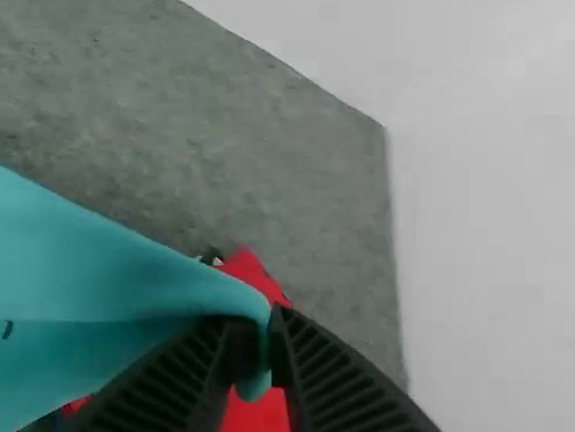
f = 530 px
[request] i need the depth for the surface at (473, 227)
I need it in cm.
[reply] approx. 54.6 cm
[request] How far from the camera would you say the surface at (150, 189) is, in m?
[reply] approx. 0.401 m
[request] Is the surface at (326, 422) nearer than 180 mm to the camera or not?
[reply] yep
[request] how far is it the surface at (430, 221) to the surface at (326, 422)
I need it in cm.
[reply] approx. 51.9 cm
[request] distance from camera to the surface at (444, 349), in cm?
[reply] approx. 52.5 cm
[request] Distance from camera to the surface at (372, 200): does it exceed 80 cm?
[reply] nope
